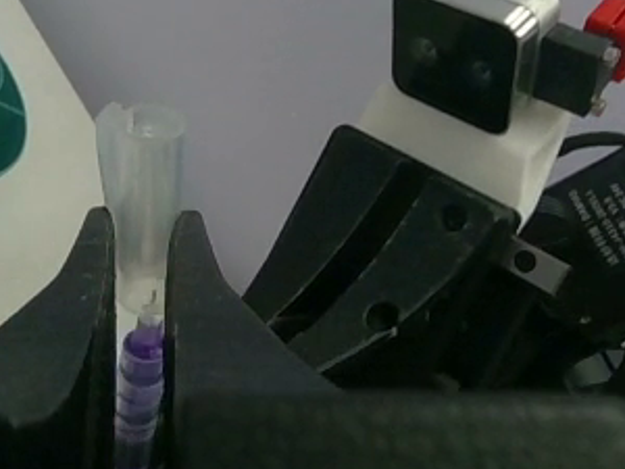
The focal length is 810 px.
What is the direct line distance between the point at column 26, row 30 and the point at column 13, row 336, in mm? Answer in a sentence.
Measured in 3D, the distance from the point at column 26, row 30 to the point at column 13, row 336 is 754 millimeters.
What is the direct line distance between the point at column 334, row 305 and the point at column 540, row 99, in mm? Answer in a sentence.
Measured in 3D, the distance from the point at column 334, row 305 to the point at column 540, row 99 is 87 millimeters.
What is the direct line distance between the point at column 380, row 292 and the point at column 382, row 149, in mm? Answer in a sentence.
Measured in 3D, the distance from the point at column 380, row 292 to the point at column 382, row 149 is 45 millimeters.
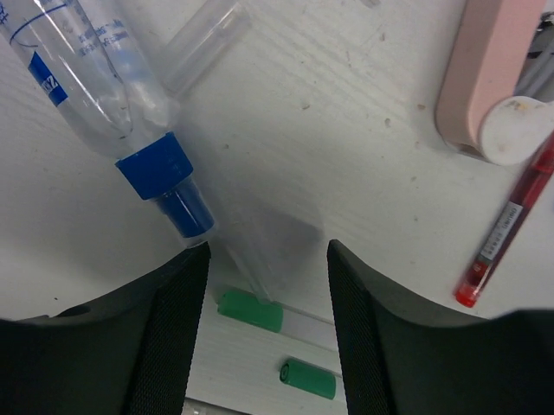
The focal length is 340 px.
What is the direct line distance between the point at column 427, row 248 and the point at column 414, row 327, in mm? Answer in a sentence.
Measured in 3D, the distance from the point at column 427, row 248 to the point at column 414, row 327 is 118 millimeters.
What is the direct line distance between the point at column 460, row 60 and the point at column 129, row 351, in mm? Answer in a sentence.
Measured in 3D, the distance from the point at column 460, row 60 to the point at column 129, row 351 is 145 millimeters.
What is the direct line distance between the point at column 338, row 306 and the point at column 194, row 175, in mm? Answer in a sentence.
Measured in 3D, the distance from the point at column 338, row 306 to the point at column 194, row 175 is 78 millimeters.
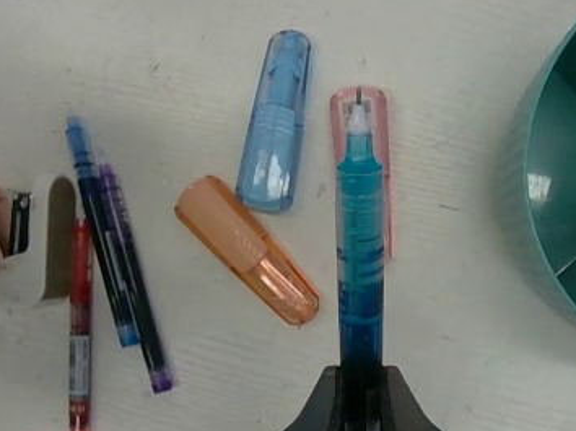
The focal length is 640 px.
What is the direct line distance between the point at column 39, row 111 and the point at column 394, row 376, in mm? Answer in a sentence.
Measured in 3D, the distance from the point at column 39, row 111 to the point at column 394, row 376 is 265 millimeters.
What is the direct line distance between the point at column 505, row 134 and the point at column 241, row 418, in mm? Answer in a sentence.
Measured in 3D, the distance from the point at column 505, row 134 to the point at column 241, row 418 is 191 millimeters.
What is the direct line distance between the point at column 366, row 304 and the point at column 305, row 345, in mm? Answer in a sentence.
Measured in 3D, the distance from the point at column 366, row 304 to the point at column 305, row 345 is 190 millimeters.
